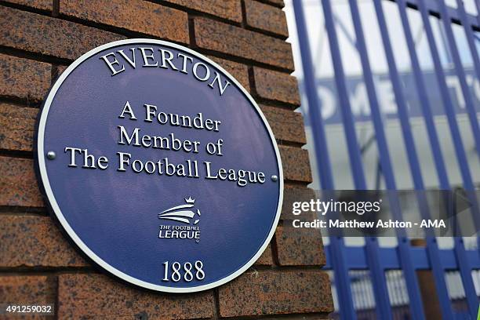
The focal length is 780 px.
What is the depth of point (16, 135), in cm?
100.5
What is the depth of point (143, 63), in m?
1.133
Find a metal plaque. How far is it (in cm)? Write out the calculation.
Location: (160, 166)
Edge pixels: (73, 63), (247, 267)
Span in the image = √((247 - 73)² + (267 - 63)²) = 268 px
True span ≈ 37.8 cm
Distance from the camera = focal length · true span / span in the image = 780 · 37.8 / 268 = 110.0 cm
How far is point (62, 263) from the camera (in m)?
0.982
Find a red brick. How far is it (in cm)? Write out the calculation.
Location: (275, 293)
Edge pixels: (219, 297), (329, 289)
Span in the image = √((329 - 219)² + (297 - 289)²) = 110 px
True span ≈ 16.1 cm
Distance from the camera = focal length · true span / span in the image = 780 · 16.1 / 110 = 114.2 cm
